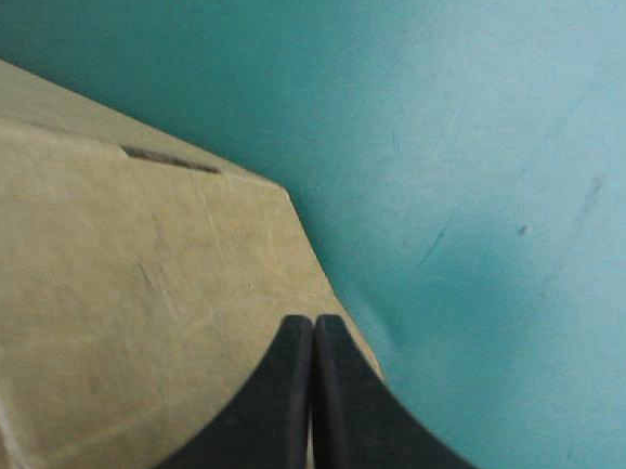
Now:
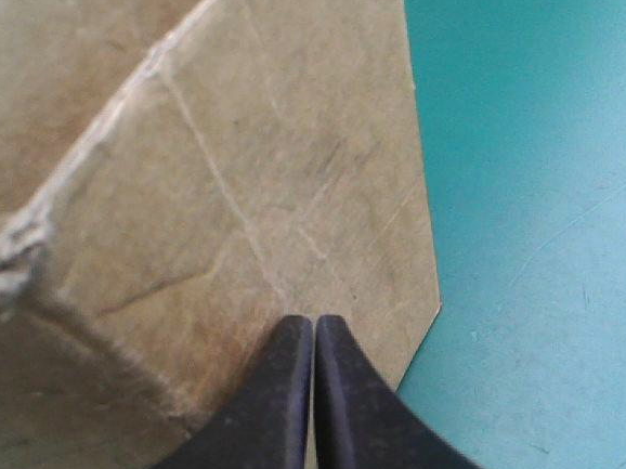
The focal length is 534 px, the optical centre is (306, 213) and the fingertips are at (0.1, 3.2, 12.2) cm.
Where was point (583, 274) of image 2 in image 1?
[392, 121]
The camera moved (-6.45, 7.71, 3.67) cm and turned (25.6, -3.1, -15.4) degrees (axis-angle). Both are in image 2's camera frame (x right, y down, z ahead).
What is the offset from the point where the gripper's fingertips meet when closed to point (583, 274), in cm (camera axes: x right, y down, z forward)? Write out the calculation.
Match in image 1: (392, 121)
Lens distortion: small
With the camera's turn undone = (392, 121) rotated by (-25.6, 3.1, 15.4) degrees = (415, 394)
Parallax in x = 415 - 583 = -168 px
Pixels from centre = 415 - 306 = 109 px
Depth = (focal length * move right - pixels from centre * move ahead) / parallax = (534 * (-6.45) - 109 * 3.67) / (-168) = (-3444.3 - 400.03) / (-168) = -3844.33 / (-168) = 22.9 cm
Right of the camera: about 11.7 cm
Down from the camera: about 2.6 cm
From the fingertips = (right, down, depth) - fingertips = (11.7, 2.6, 22.9) - (0.1, 3.2, 12.2) = (11.6, -0.6, 10.7) cm
Between the fingers? no
